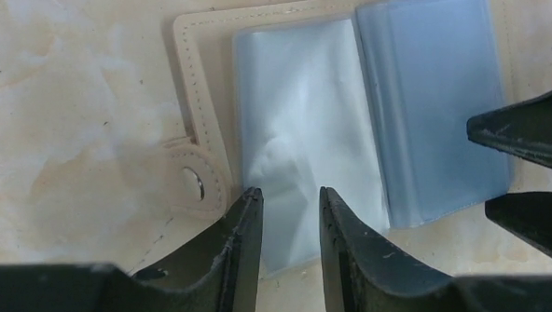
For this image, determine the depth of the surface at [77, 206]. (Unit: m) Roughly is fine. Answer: approximately 0.14 m
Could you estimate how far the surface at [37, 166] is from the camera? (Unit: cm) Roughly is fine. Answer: approximately 13 cm
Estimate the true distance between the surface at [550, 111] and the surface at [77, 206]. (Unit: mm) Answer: approximately 172 mm
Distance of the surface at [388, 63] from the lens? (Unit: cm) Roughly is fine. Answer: approximately 16 cm
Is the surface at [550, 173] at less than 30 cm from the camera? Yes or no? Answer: yes
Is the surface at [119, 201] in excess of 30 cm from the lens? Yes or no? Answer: no
